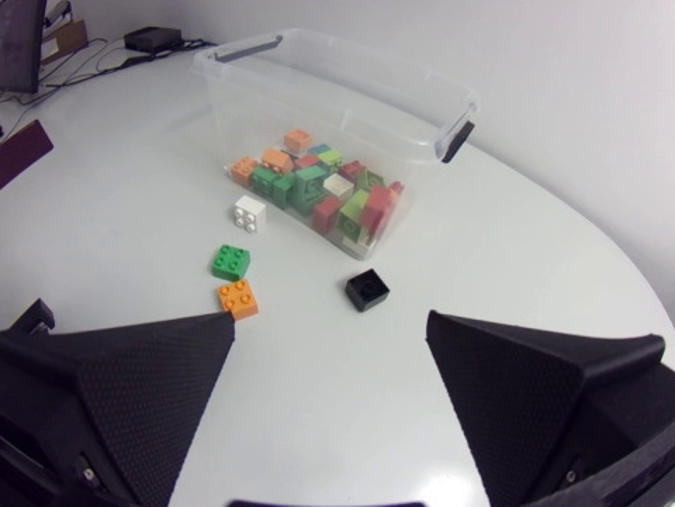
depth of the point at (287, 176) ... 33.5 cm
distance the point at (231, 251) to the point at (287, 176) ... 10.0 cm
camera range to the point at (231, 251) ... 32.3 cm
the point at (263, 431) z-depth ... 23.8 cm
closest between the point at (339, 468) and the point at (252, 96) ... the point at (339, 468)
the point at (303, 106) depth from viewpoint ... 23.4 cm
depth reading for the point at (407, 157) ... 21.1 cm
